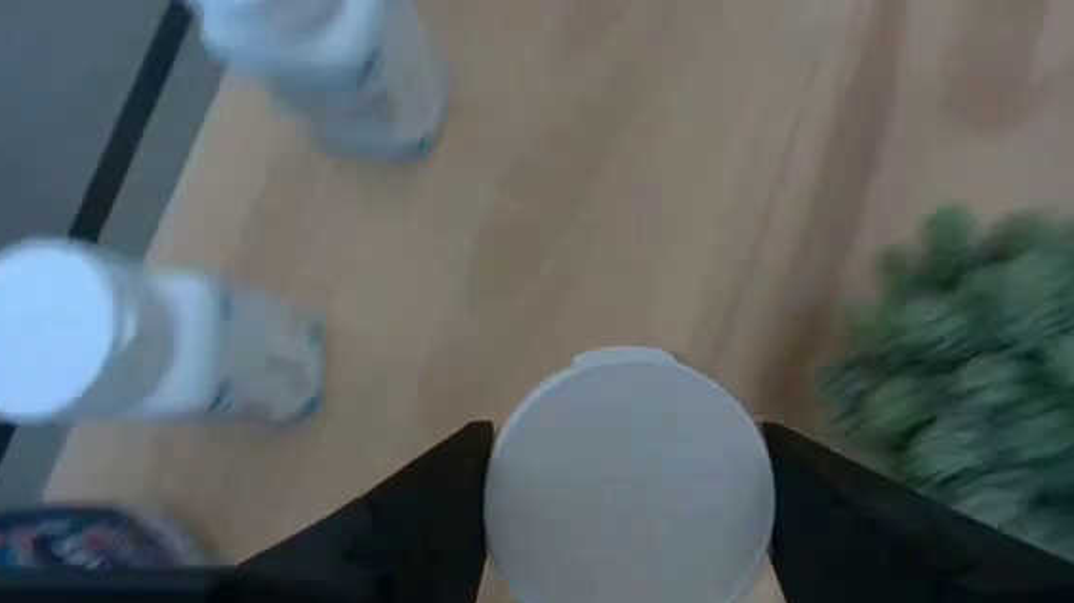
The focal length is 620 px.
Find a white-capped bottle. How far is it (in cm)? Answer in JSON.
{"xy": [102, 340], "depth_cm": 13.0}
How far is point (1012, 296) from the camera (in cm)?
21.1
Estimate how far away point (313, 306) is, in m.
0.213
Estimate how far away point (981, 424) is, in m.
0.209
